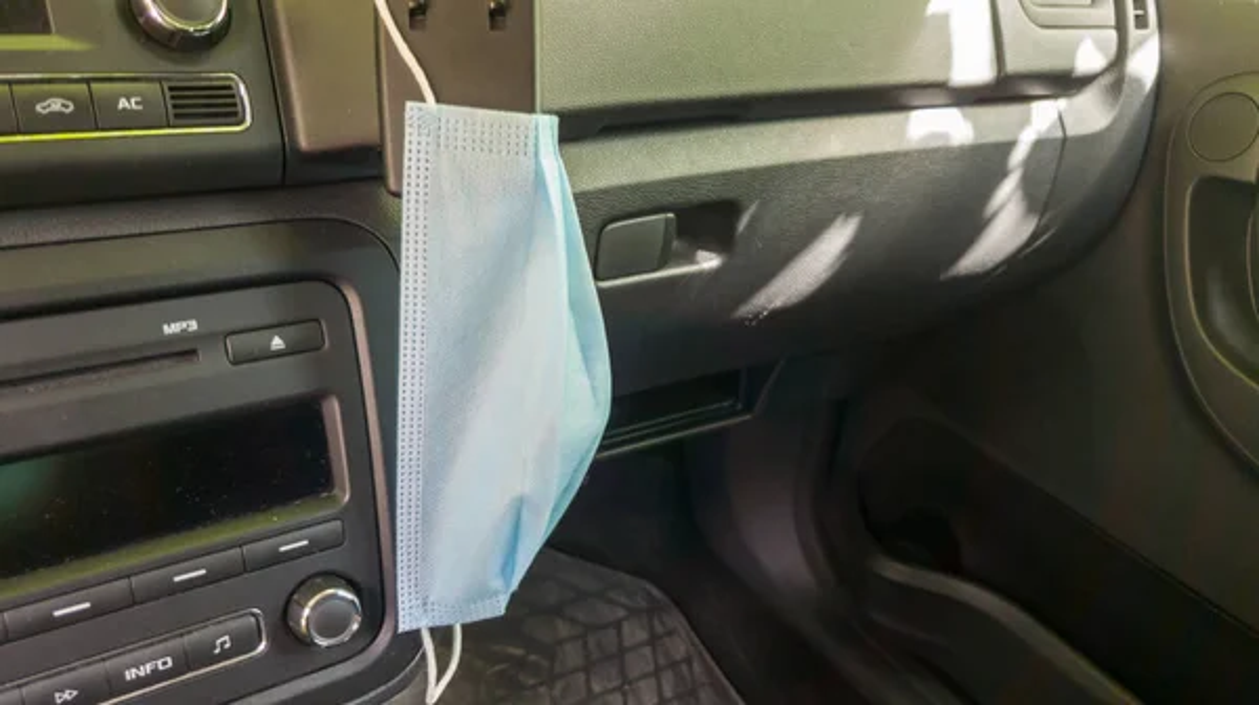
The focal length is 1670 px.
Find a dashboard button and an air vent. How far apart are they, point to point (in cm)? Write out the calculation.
Dashboard button: at (187, 575), depth ≈ 60.8 cm
Air vent: at (204, 103), depth ≈ 53.4 cm
Difference in the image plane ≈ 16.3 cm
Depth difference = 60.8 − 53.4 = 7.4 cm
Straight-line distance = √(difference in the image plane² + depth difference²) = √(16.3² + 7.4²) = 17.9 cm
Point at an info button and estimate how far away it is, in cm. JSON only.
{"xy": [145, 668], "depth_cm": 60.8}
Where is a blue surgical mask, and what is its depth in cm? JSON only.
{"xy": [487, 359], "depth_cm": 57.0}
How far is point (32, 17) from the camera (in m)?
0.507
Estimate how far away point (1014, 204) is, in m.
0.785
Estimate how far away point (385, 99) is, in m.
0.536
